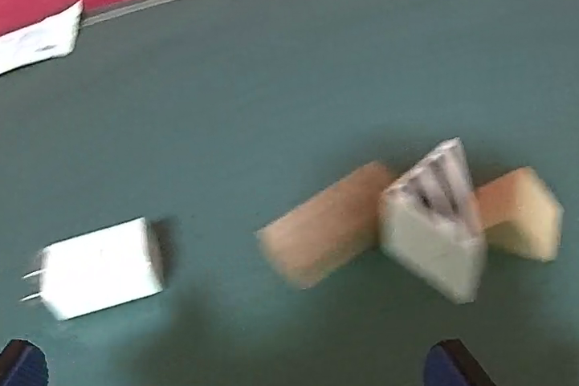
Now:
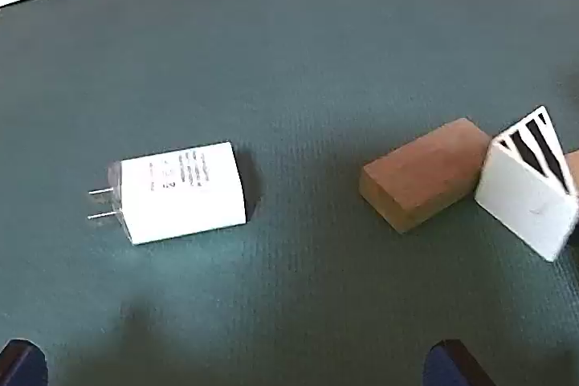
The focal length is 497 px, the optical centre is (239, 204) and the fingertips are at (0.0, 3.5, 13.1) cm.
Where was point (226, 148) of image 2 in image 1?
[138, 225]
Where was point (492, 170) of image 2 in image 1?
[392, 217]
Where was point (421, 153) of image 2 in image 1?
[321, 207]
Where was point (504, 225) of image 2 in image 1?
[412, 269]
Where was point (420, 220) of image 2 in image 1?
[323, 274]
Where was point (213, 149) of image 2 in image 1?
[126, 227]
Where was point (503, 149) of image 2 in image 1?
[397, 197]
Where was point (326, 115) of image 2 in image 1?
[248, 173]
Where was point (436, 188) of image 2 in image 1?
[336, 241]
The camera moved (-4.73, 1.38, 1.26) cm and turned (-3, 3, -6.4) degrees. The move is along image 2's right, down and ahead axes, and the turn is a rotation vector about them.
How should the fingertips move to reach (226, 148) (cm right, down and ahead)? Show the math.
Same point in image 1: (138, 225)
Lens distortion: small
With the camera's turn undone = (138, 225) rotated by (3, -3, 6.4) degrees = (110, 186)
Parallax in x = 110 - 226 = -116 px
Pixels from centre = 110 - 239 = -129 px
Depth = (focal length · move right - pixels from centre · move ahead) / parallax = (497 · (-4.73) - (-129) · 1.26) / (-116) = (-2350.81 - (-162.54)) / (-116) = -2188.27 / (-116) = 18.9 cm
Right of the camera = (x - centre x) · depth / focal length = (226 - 239) · 18.9 / 497 = -0.5 cm
Down from the camera = (y - centre y) · depth / focal length = (148 - 204) · 18.9 / 497 = -2.1 cm
Offset = (right, down, depth) - fingertips = (-0.5, -2.1, 18.9) - (0.0, 3.5, 13.1) = (-0.5, -5.6, 5.8) cm
Between the fingers? no
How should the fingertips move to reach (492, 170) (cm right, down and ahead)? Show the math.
Same point in image 1: (392, 217)
Lens distortion: too large to triangulate
Depth ≈ 16.6 cm
Right of the camera ≈ 9.3 cm
Down from the camera ≈ -1.3 cm
Offset = (right, down, depth) - fingertips = (9.3, -1.3, 16.6) - (0.0, 3.5, 13.1) = (9.3, -4.8, 3.5) cm
Between the fingers? no
